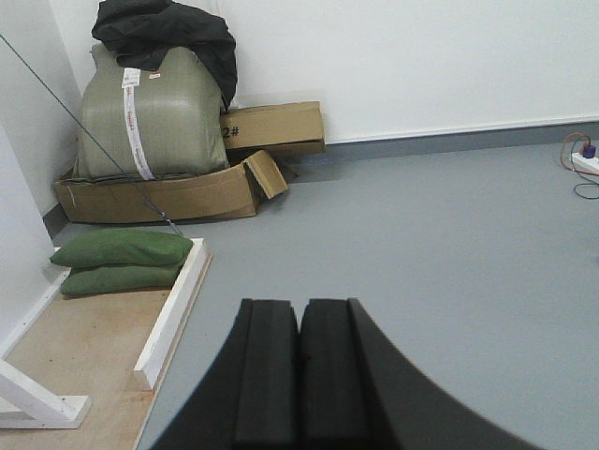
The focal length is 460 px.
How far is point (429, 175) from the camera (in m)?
2.236
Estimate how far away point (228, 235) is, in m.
1.959
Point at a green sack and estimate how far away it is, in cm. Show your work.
Location: (110, 246)
Endpoints: (59, 249), (191, 245)
Size in the image = sqrt((191 - 59)^2 + (249 - 245)^2) = 132 px
Real size ≈ 45.7 cm
Distance from the camera = focal length * real size / size in the image = 460 * 45.7 / 132 = 159.3 cm
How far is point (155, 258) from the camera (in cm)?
159.0
